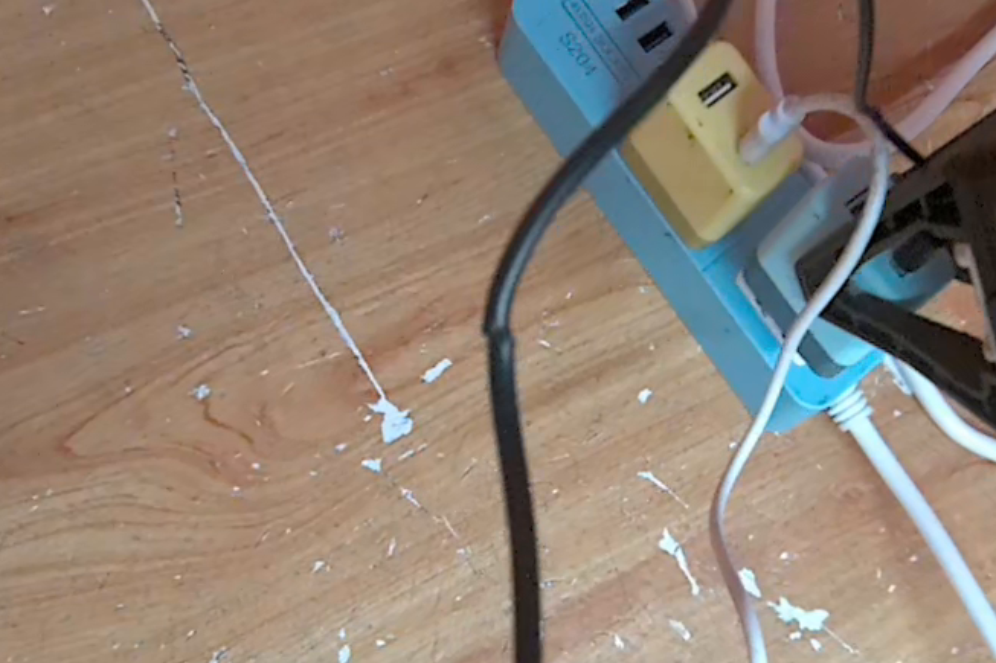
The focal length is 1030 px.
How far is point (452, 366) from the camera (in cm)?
33.0
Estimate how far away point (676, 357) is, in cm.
34.6
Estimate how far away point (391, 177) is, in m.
0.339
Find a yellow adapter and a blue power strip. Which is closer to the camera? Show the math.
Yellow adapter: at (682, 150), depth ≈ 29.0 cm
Blue power strip: at (591, 35), depth ≈ 32.9 cm
Compare the depths: 29.0 < 32.9
Closer: yellow adapter
